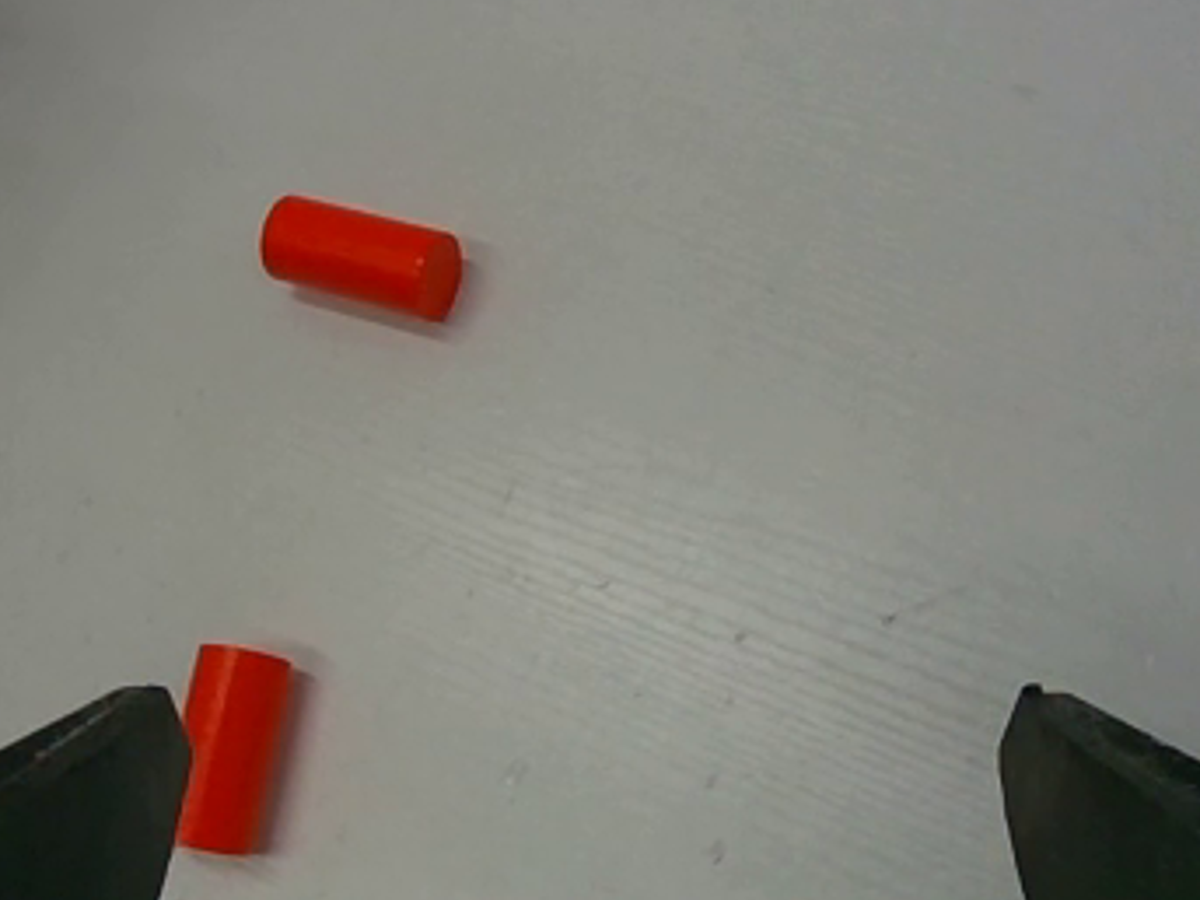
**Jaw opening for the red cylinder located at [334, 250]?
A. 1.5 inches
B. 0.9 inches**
B

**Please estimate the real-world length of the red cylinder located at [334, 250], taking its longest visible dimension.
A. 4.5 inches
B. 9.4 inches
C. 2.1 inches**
C

